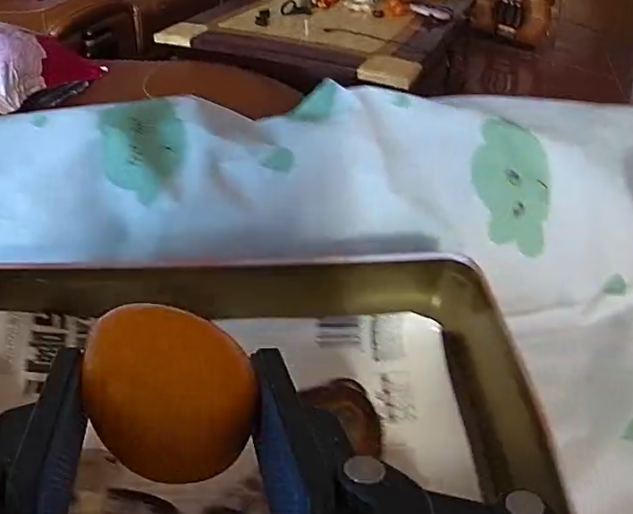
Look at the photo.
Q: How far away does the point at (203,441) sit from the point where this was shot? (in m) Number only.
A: 0.101
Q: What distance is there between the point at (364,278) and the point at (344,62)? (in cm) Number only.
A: 127.6
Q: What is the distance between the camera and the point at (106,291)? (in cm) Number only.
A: 19.6
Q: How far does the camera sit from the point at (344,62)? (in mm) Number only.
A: 1377
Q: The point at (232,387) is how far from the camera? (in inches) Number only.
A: 4.2
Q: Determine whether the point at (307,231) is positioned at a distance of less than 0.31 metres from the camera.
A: yes
